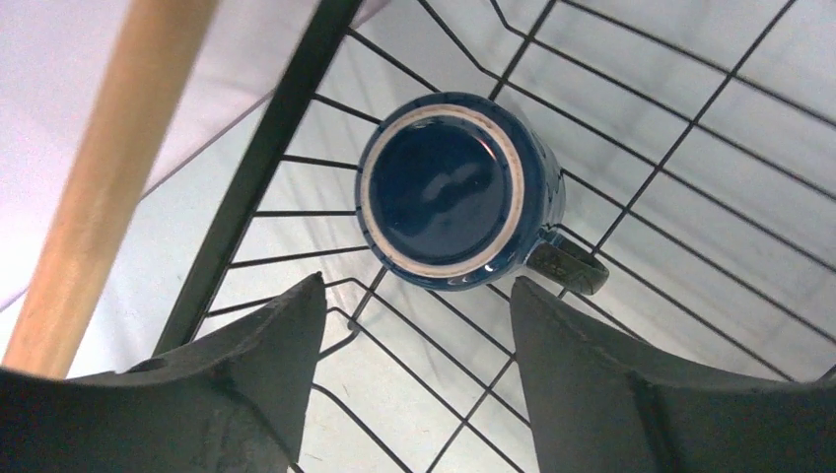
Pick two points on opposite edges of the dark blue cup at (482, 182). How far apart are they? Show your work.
Real span ≈ 7.3 cm
Edge pixels: (479, 283), (485, 98)
Span in the image = √((485 − 479)² + (283 − 98)²) = 185 px
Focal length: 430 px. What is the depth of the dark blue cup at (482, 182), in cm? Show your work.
Depth = focal length × real span / span in the image = 430 × 7.3 / 185 = 17.0 cm
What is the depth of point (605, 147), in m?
0.249
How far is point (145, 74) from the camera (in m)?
0.115
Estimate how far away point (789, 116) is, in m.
0.215
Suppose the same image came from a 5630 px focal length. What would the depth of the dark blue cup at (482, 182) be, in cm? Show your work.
Depth = focal length × real span / span in the image = 5630 × 7.3 / 185 = 222.2 cm
